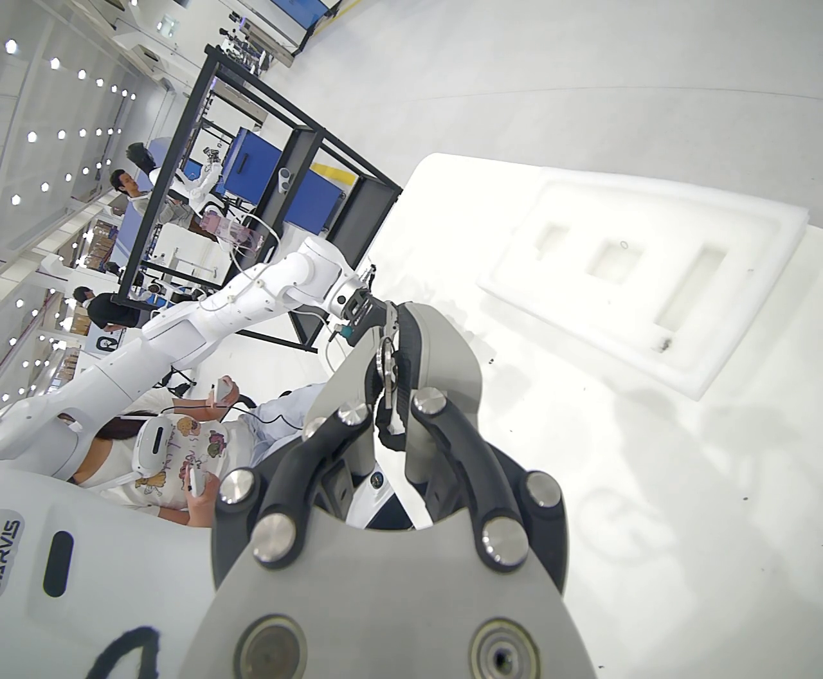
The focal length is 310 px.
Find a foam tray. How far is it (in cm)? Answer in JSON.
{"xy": [643, 276], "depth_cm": 33.4}
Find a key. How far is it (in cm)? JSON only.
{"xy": [386, 359], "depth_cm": 11.0}
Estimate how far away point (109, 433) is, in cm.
72.8
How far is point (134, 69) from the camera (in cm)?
449.9
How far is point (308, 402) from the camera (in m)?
0.99
